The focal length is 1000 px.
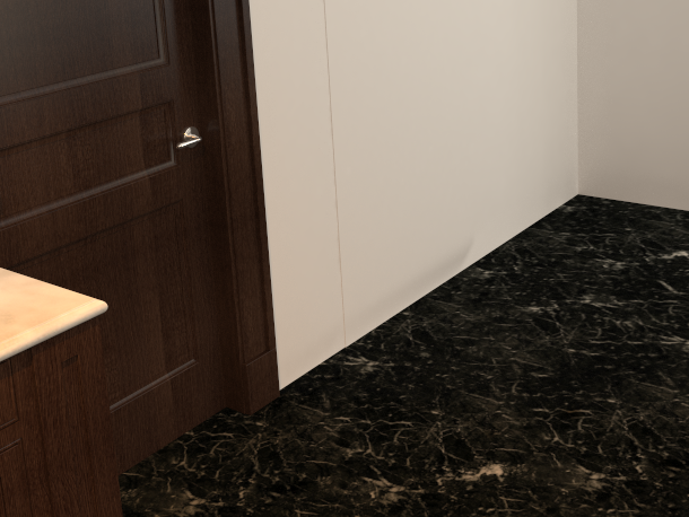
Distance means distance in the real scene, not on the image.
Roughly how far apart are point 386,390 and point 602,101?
87.1 inches

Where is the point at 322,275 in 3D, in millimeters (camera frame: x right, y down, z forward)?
(-77, 58, 3478)

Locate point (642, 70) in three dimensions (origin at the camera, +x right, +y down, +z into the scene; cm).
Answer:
(140, -88, 470)

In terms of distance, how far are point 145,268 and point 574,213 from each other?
257cm

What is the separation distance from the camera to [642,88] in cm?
473

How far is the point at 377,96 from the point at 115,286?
124cm

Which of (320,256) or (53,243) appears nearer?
(53,243)

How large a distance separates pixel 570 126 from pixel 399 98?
1553 millimetres

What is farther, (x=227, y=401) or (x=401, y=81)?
(x=401, y=81)

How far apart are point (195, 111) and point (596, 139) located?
8.63 feet

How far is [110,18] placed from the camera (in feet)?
8.60

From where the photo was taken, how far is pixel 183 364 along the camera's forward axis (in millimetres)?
3121

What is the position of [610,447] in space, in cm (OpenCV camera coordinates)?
(75, 53, 301)

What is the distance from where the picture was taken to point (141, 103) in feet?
9.04

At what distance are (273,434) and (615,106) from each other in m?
2.60

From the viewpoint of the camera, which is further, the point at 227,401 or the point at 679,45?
the point at 679,45

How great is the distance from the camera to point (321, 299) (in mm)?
3496

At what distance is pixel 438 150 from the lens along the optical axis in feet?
13.0

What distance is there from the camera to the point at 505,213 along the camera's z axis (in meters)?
4.51

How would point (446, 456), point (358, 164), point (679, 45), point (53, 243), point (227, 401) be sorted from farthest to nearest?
point (679, 45) → point (358, 164) → point (227, 401) → point (446, 456) → point (53, 243)

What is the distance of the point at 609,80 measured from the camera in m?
4.81

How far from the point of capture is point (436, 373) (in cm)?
346

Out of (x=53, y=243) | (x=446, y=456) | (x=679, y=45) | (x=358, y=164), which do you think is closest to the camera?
(x=53, y=243)
